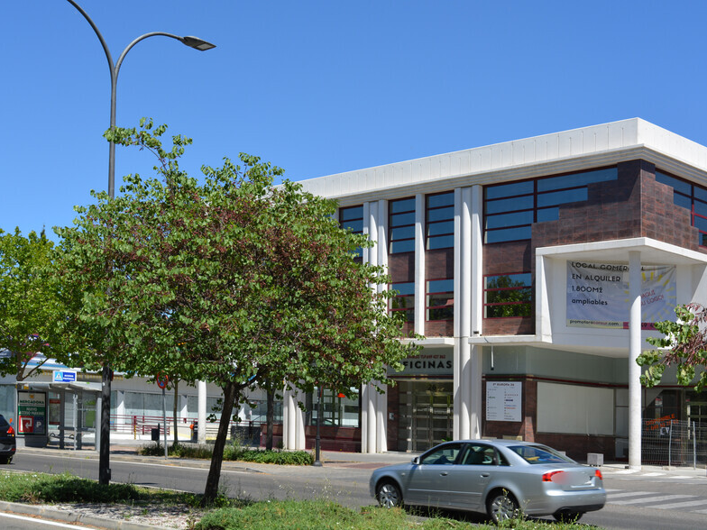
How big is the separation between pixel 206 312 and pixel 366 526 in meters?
3.78

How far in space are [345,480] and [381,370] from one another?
410 inches

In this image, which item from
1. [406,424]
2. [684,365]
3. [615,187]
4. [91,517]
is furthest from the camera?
[406,424]

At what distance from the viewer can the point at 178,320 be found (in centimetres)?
1290

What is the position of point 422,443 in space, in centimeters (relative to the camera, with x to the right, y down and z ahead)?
(272, 705, 3612)

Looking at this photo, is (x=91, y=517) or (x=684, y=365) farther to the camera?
(x=91, y=517)

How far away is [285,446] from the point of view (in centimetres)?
3899

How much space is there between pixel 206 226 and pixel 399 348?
3.75m

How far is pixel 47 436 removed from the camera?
3678 centimetres

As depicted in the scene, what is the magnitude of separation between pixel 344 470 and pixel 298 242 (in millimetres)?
16014

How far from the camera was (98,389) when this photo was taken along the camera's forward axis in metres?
34.1

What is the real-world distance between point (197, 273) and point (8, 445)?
652 inches

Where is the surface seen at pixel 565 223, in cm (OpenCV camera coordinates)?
(742, -147, 3198)

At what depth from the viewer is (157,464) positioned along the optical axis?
28518 millimetres

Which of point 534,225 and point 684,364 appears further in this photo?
point 534,225

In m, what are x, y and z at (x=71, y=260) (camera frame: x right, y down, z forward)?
(-4.06, -0.07, 13.30)

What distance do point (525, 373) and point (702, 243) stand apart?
7946 mm

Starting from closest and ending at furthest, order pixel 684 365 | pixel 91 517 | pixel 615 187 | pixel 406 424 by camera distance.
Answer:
pixel 684 365, pixel 91 517, pixel 615 187, pixel 406 424

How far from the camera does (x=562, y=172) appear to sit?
32235 mm

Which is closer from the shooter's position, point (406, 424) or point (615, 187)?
point (615, 187)

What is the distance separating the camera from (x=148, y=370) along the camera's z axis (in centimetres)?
1345

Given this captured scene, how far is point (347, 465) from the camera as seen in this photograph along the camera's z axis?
2969 centimetres

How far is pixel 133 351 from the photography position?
12759 mm
